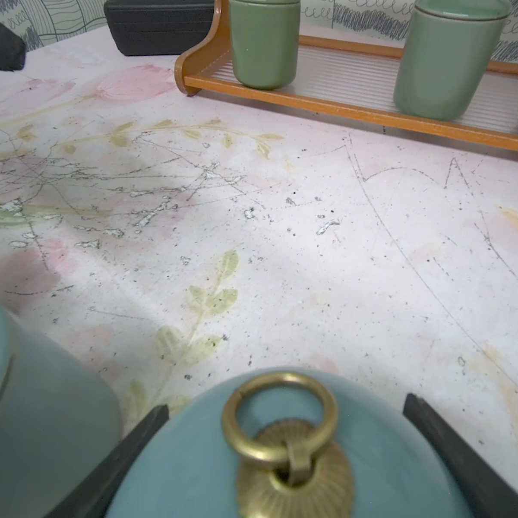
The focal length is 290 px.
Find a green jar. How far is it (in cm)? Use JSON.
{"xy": [454, 33], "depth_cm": 24.5}
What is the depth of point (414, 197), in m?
0.256
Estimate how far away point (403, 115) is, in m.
0.296
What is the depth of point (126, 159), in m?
0.296
